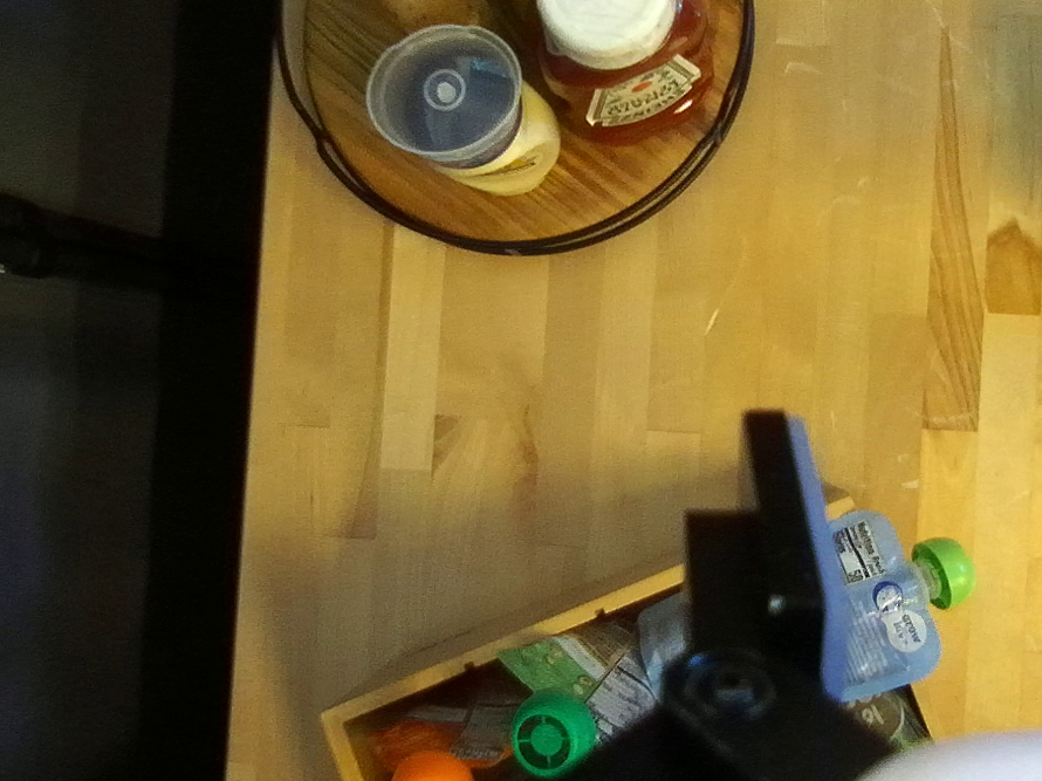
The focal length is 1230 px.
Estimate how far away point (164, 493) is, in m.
0.867
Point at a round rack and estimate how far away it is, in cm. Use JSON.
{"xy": [609, 185], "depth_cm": 62.4}
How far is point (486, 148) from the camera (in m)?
0.492
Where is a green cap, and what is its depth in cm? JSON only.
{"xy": [554, 725], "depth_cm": 49.1}
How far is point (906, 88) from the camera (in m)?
0.636
